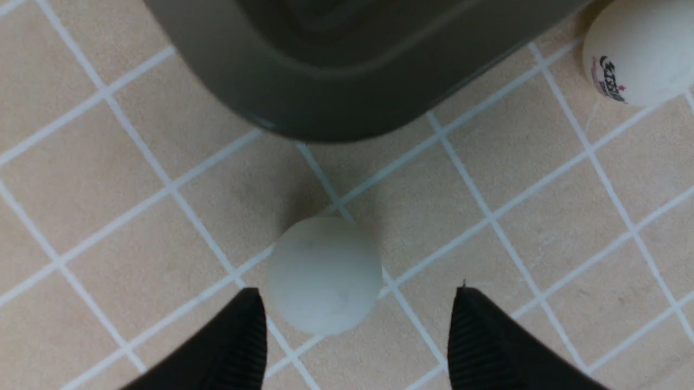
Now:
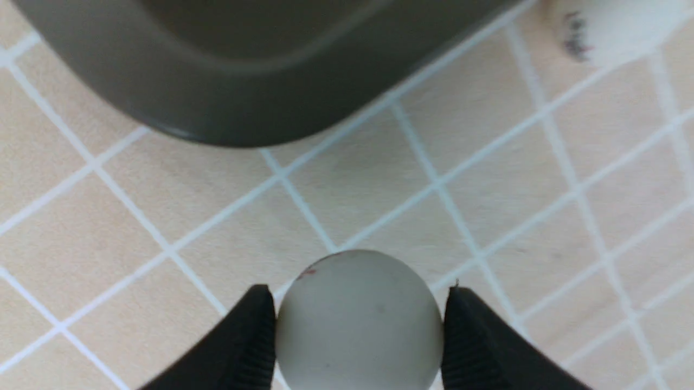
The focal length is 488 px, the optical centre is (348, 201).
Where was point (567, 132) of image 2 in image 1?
[617, 171]
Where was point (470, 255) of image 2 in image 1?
[531, 296]
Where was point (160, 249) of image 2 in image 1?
[226, 272]
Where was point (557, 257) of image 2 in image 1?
[619, 302]
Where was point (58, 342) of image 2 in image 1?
[123, 364]
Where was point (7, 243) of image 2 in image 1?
[87, 260]
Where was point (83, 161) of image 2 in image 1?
[162, 185]
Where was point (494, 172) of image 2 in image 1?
[546, 208]
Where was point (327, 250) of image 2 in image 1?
[386, 283]
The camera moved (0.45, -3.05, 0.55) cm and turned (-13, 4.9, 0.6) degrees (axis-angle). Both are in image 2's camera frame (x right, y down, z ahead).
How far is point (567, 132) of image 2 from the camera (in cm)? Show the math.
Match in image 1: (617, 171)
Lens distortion: small
Corrected for the turn = (617, 171) rotated by (13, -4.9, -0.6) degrees = (573, 57)
Shift in y = 57 - 132 = -75 px
Pixels from centre = 57 - 201 = -144 px
Depth = (focal length * move down - pixels from centre * move ahead) / shift = (488 * (-3.05) - (-144) * 0.55) / (-75) = (-1488.4 - (-79.2)) / (-75) = -1409.2 / (-75) = 18.8 cm
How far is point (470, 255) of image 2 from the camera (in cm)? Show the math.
Match in image 1: (531, 296)
Lens distortion: small
Corrected for the turn = (531, 296) rotated by (13, -4.9, -0.6) degrees = (482, 181)
Shift in y = 181 - 255 = -74 px
Pixels from centre = 181 - 201 = -20 px
Depth = (focal length * move down - pixels from centre * move ahead) / shift = (488 * (-3.05) - (-20) * 0.55) / (-74) = (-1488.4 - (-11)) / (-74) = -1477.4 / (-74) = 20.0 cm
